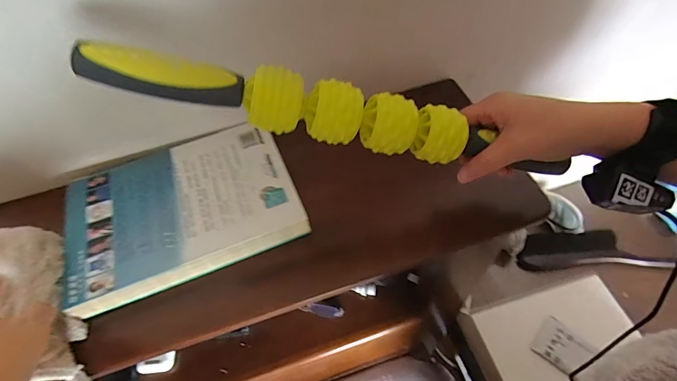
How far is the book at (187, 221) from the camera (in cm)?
41.7
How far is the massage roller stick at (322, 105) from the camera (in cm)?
30.7
